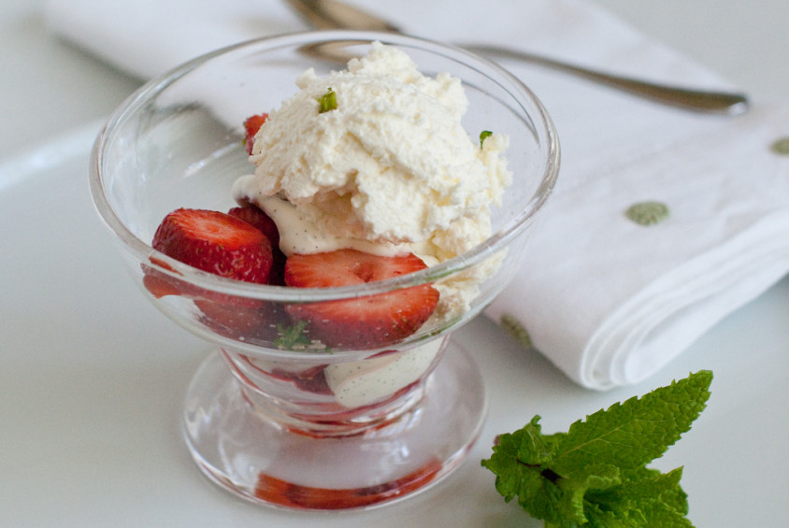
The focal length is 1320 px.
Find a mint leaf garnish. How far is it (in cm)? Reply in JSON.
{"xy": [604, 462], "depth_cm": 28.9}
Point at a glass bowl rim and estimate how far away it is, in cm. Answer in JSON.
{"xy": [332, 292], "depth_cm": 26.0}
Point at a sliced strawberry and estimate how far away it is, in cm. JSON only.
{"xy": [362, 309], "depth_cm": 26.6}
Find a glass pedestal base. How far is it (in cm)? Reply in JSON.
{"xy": [332, 461], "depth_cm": 31.8}
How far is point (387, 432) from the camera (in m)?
0.325
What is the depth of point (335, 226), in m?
0.288
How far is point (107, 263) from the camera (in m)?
0.369
